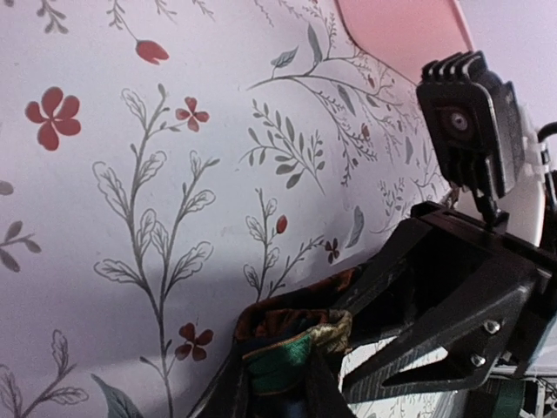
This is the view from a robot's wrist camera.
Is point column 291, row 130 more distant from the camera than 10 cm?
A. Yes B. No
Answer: A
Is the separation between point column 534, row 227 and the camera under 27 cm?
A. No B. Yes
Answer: B
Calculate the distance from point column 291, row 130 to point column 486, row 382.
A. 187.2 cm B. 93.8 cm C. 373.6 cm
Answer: B
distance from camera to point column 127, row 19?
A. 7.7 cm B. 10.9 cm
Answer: A
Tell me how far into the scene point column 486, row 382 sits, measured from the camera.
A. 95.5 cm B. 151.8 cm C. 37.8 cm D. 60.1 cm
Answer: D
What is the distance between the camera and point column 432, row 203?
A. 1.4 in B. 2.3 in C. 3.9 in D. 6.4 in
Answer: D
